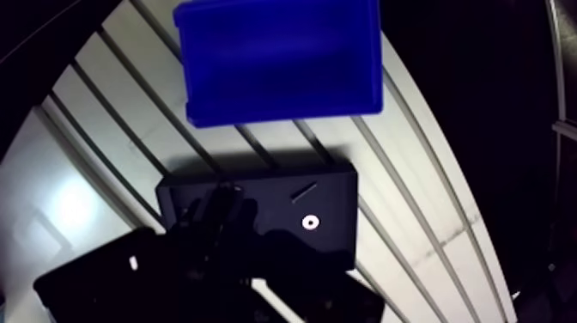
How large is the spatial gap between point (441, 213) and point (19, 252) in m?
0.61

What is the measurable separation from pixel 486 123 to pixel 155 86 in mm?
1436

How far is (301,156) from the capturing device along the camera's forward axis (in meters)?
0.35

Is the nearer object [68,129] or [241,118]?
[241,118]

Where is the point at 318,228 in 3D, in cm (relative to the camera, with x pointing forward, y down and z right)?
(37.3, 6.6, 3.9)

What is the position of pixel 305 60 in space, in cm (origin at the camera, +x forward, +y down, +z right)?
(30.6, -10.6, 1.9)

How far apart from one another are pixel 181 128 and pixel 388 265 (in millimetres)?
307

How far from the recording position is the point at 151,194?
0.36m

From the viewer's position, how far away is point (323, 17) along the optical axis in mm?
288

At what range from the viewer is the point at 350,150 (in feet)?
1.14

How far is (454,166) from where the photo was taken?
355 mm

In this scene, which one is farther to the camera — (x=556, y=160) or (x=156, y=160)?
(x=556, y=160)

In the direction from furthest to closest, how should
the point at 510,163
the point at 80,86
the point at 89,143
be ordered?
the point at 510,163 > the point at 89,143 > the point at 80,86

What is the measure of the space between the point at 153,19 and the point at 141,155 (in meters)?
0.15

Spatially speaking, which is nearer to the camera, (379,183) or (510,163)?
(379,183)

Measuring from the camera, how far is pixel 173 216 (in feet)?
1.11

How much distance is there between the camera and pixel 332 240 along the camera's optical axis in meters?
0.38

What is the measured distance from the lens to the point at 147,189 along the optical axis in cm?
35.7

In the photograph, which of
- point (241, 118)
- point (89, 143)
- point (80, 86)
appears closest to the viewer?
point (241, 118)

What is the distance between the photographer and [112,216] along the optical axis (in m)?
0.35

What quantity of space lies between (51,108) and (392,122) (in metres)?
0.39

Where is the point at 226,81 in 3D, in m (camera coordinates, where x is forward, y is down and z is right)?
(0.312, -0.087, -0.058)

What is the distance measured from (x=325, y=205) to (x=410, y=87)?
0.522 feet
